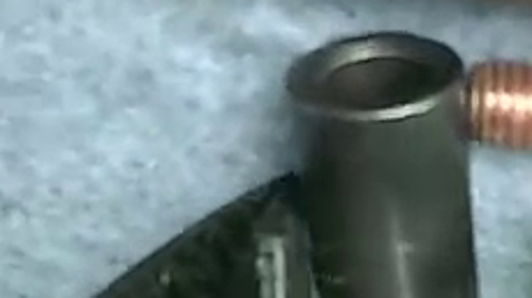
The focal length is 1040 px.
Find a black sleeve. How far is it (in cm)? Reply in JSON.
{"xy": [387, 232], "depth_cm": 9.9}
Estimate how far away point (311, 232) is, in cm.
10.7
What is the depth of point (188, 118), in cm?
11.4
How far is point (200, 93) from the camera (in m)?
0.113
